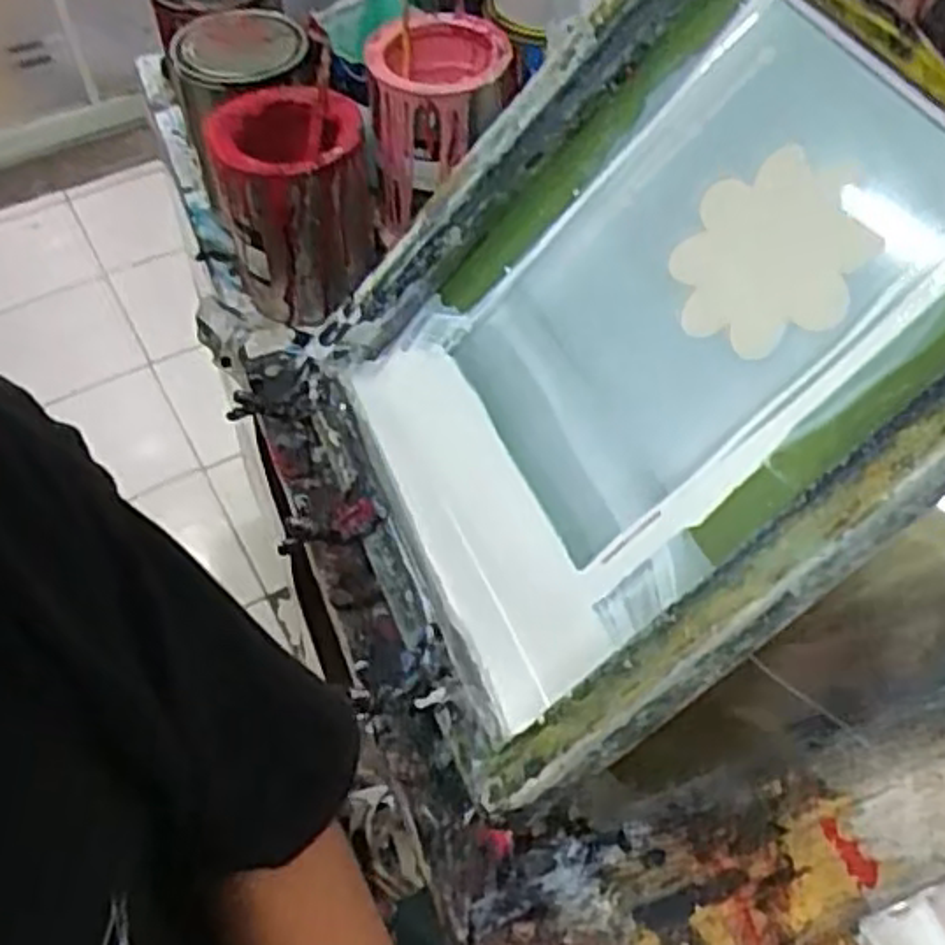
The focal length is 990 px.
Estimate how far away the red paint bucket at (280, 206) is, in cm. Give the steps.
Edges: (266, 88), (317, 326)
Actual span ≈ 18.8 cm
Span in the image = √((317 - 266)² + (326 - 88)²) = 243 px
Distance = focal length · actual span / span in the image = 990 · 18.8 / 243 = 76.6 cm
